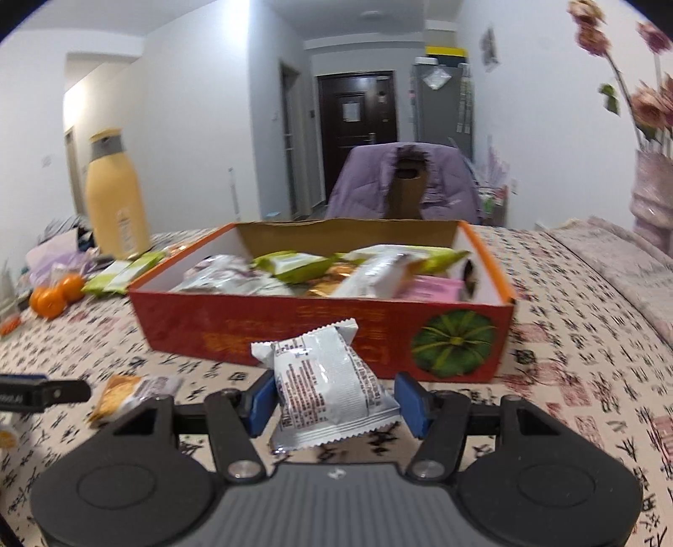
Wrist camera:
the spot at (145, 160) ↔ the spot at (487, 384) distance (mm): 3643
the spot at (244, 348) observed depth (mm): 248
the spot at (145, 160) distance from viewpoint (mm): 2644
the spot at (321, 137) behind the spot at (515, 113) (depth) (mm): 2941
the spot at (487, 384) distance from viewpoint (mm): 217
the spot at (372, 176) camera distance (mm): 1137
the spot at (438, 279) distance from viewpoint (mm): 262
